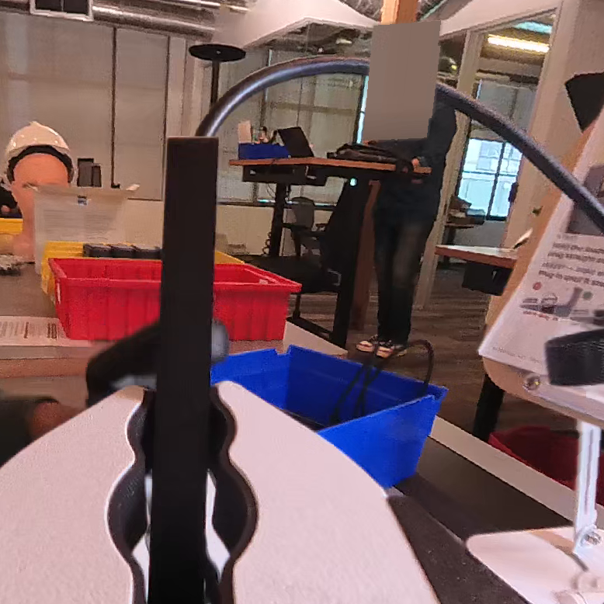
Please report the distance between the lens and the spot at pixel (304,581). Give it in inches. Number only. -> 3.0
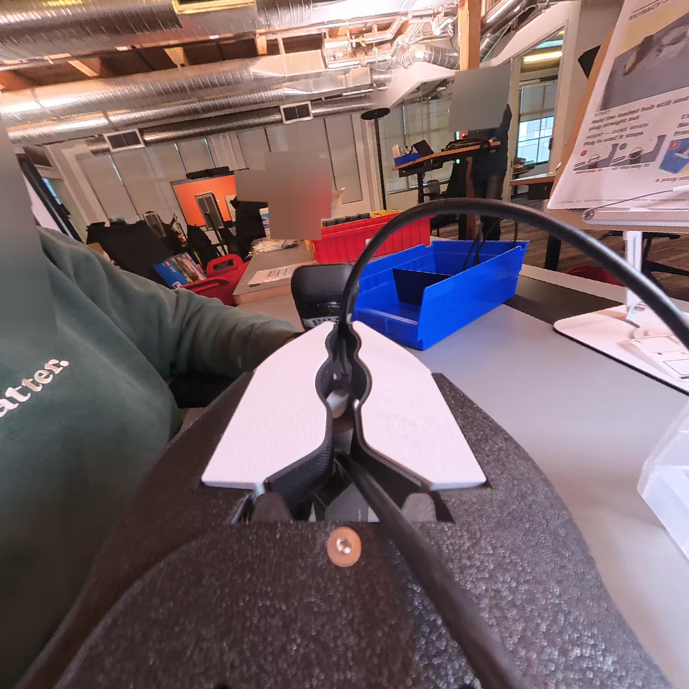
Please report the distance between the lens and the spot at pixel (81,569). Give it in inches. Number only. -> 8.1
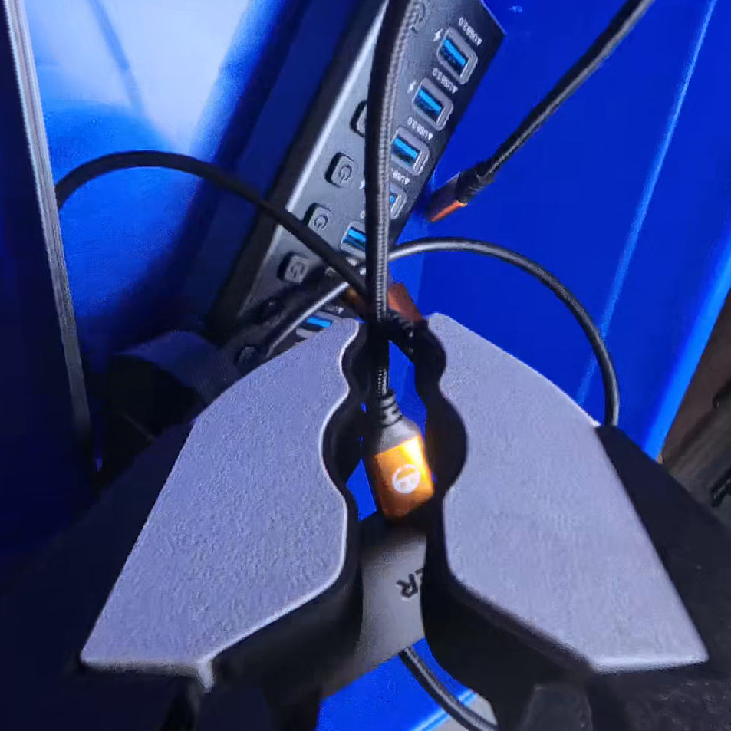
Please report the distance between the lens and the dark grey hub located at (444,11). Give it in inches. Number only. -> 6.1
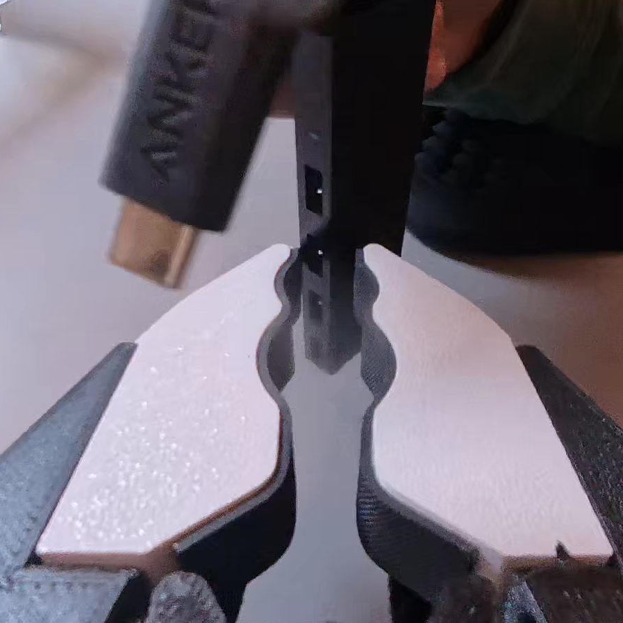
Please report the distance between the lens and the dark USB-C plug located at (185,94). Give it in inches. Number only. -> 2.8
